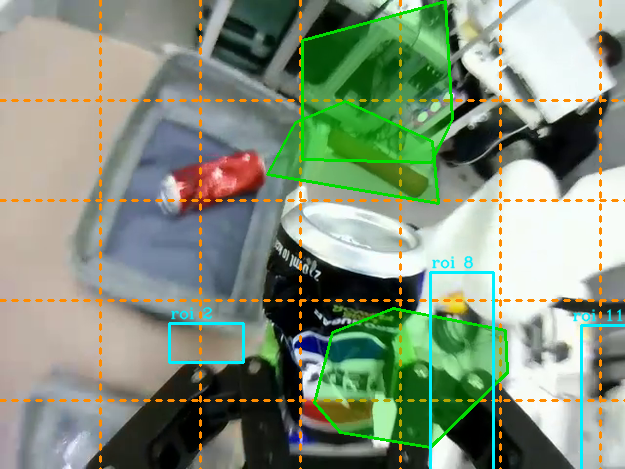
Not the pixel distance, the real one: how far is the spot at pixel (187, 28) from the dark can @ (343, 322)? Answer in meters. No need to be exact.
1.89
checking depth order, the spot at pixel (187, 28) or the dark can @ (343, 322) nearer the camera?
dark can @ (343, 322)
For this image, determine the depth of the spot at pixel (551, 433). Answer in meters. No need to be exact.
0.72
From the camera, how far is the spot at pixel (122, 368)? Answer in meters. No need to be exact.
0.34
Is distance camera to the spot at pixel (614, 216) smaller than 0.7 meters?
yes
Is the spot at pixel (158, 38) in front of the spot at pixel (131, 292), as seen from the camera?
no
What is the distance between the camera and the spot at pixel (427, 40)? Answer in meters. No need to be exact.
1.15
